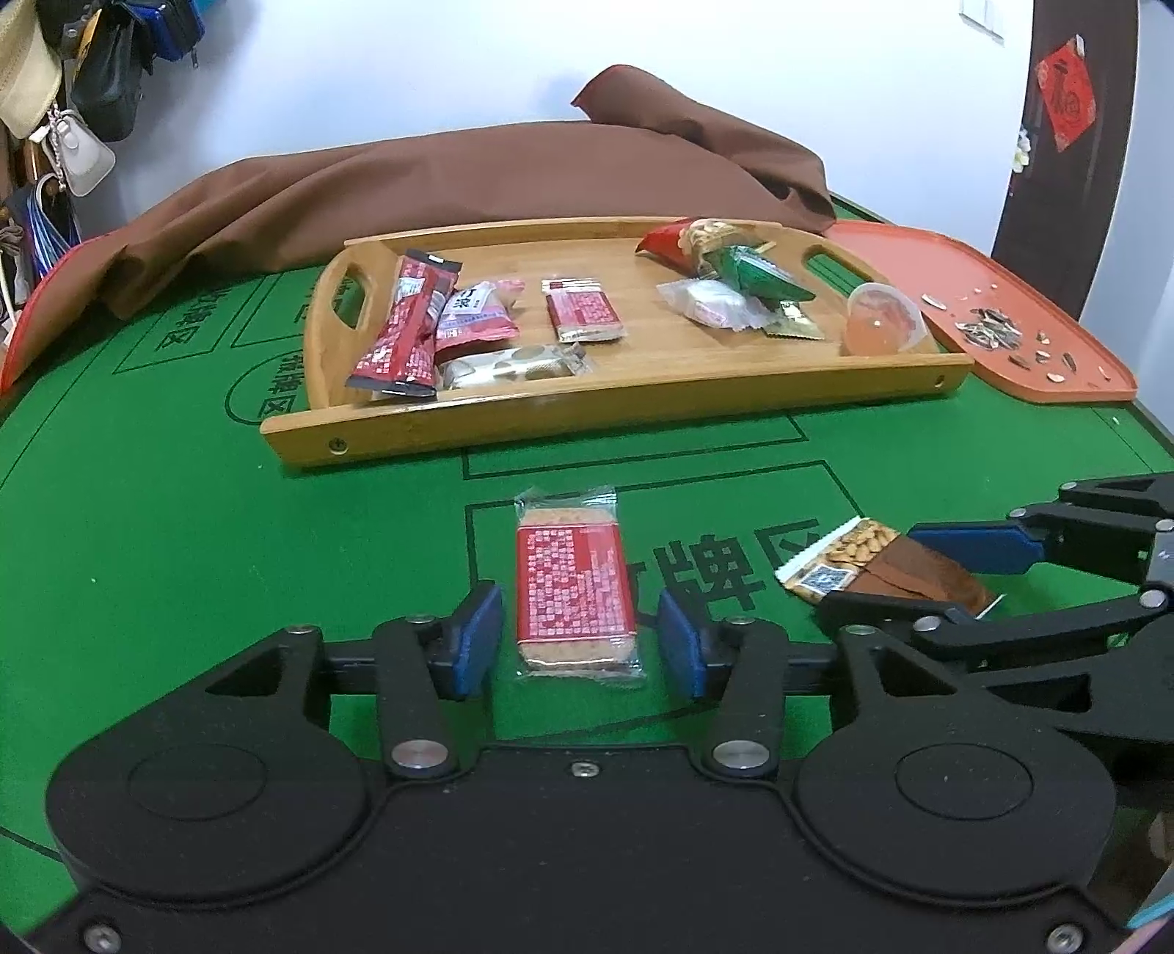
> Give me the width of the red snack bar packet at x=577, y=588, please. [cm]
About 3.5 centimetres across.
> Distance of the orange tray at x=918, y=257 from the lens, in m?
Looks like 0.491 metres.
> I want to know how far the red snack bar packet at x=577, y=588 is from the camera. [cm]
Depth: 16.5 centimetres.
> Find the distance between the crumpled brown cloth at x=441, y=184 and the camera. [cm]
Estimated at 41.0 centimetres.
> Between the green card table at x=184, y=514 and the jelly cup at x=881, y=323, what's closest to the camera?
The green card table is the nearer one.
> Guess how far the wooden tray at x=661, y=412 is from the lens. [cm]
It's about 23.9 centimetres away.
